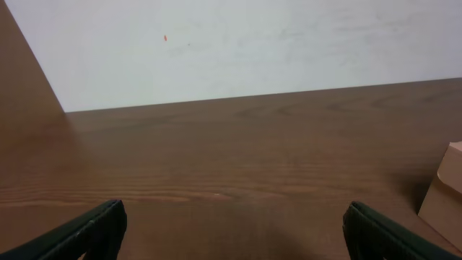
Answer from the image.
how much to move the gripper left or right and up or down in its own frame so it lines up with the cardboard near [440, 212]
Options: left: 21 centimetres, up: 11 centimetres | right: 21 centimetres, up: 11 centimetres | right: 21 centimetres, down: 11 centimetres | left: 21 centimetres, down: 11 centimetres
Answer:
right: 21 centimetres, down: 11 centimetres
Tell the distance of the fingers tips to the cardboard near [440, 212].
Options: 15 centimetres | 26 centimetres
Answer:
26 centimetres
